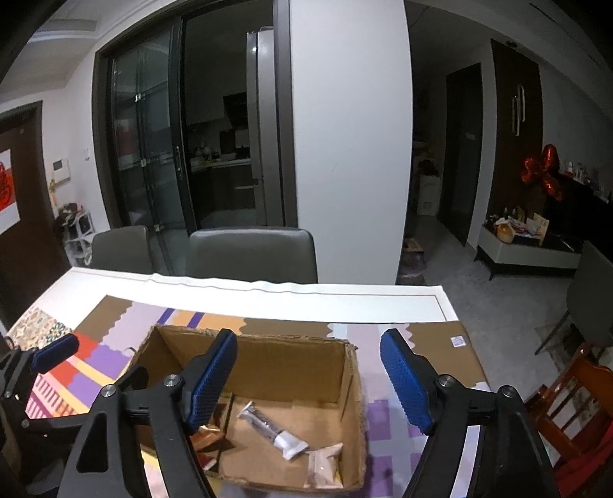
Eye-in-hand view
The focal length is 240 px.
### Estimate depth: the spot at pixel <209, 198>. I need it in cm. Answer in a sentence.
It's about 329.3 cm away.

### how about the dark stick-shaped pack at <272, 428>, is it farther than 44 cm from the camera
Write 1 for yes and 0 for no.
0

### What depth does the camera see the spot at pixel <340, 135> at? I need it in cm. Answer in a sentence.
The camera is 108.1 cm from the spot at pixel <340, 135>.

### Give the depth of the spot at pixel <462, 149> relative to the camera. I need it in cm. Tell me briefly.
Roughly 222.6 cm.

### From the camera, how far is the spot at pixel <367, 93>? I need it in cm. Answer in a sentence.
It's about 96.3 cm away.

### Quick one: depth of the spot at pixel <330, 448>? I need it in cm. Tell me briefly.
Roughly 20.6 cm from the viewpoint.

